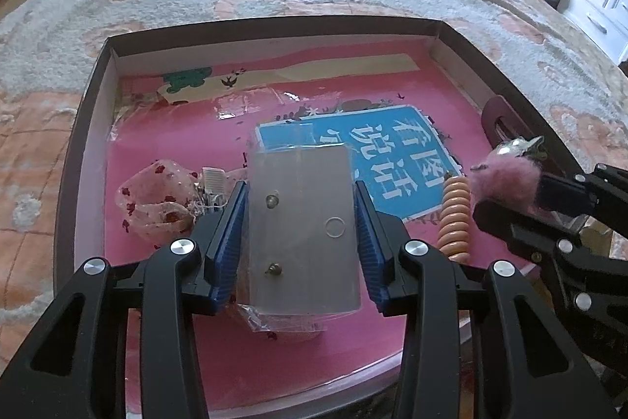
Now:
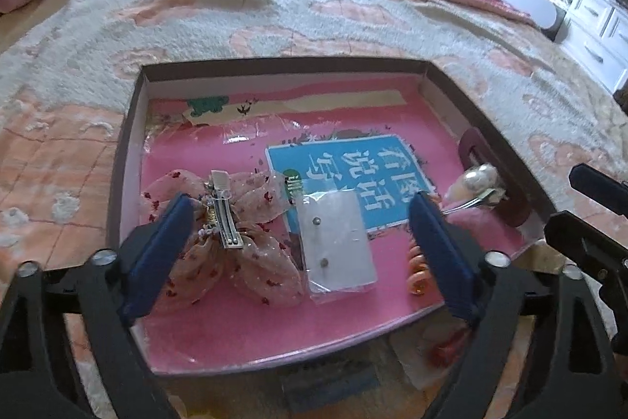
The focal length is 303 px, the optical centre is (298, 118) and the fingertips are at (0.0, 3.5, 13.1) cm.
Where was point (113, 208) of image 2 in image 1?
[62, 210]
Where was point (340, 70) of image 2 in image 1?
[340, 33]
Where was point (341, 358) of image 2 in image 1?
[365, 404]
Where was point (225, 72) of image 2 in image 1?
[205, 39]
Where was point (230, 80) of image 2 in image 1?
[211, 48]
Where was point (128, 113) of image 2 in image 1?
[87, 93]
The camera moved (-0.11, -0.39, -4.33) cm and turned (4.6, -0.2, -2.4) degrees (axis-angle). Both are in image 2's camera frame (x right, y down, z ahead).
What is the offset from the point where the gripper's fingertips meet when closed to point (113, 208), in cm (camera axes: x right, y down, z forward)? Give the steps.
Match in image 1: (62, 210)
Lens distortion: too large to triangulate
Depth ~ 13.1 cm
Right of the camera ~ -9.6 cm
Down from the camera ~ 4.7 cm
Offset = (right, down, depth) - fingertips = (-9.6, 4.7, 13.1) - (0.0, 3.5, 13.1) = (-9.6, 1.2, 0.0) cm
Between the fingers? no
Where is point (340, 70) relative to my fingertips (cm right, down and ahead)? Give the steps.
Match in image 1: (340, 33)
Lens distortion: too large to triangulate
Depth ~ 29.2 cm
Right of the camera = (x - centre x) * depth / focal length = (340 - 298) * 29.2 / 303 = 4.0 cm
Down from the camera = (y - centre y) * depth / focal length = (70 - 118) * 29.2 / 303 = -4.6 cm
Offset = (right, down, depth) - fingertips = (4.0, -4.6, 29.2) - (0.0, 3.5, 13.1) = (4.0, -8.1, 16.1) cm
Between the fingers? no
